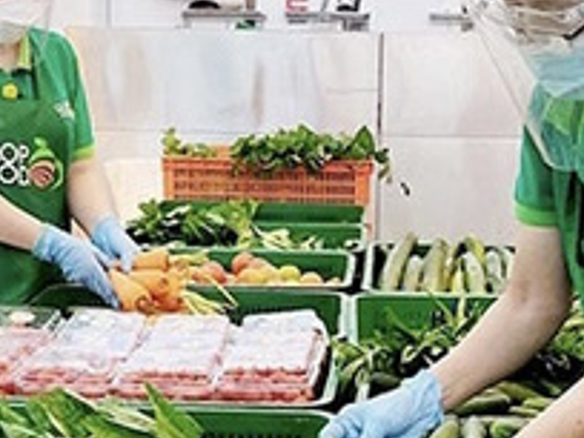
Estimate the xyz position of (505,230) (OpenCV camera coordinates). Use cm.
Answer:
(100, 6, 645)

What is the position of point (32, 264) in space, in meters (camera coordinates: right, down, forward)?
(-0.69, 0.12, 3.69)

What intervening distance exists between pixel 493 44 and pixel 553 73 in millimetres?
166

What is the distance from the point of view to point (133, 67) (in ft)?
21.9

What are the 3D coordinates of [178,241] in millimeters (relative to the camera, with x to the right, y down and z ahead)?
(-369, 77, 4504)

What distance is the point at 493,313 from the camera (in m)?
2.47

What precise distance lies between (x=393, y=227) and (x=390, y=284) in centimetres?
258

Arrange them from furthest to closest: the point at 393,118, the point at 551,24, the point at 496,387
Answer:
the point at 393,118 → the point at 496,387 → the point at 551,24

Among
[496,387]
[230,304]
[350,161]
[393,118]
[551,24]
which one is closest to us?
[551,24]

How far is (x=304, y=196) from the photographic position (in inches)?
204

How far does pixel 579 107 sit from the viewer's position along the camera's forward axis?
2192 millimetres

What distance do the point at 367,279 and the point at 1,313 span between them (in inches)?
45.2

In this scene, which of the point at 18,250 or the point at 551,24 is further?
the point at 18,250

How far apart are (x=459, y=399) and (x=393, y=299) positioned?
97 cm

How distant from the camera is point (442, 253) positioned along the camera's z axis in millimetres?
4218

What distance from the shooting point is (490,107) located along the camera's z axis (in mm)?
6385

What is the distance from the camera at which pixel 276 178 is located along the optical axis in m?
5.15

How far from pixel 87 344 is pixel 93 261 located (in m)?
0.56

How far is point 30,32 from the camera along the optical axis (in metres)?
3.73

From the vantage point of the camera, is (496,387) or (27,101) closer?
(496,387)

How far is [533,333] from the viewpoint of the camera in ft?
8.07

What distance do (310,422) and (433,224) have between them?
408 cm
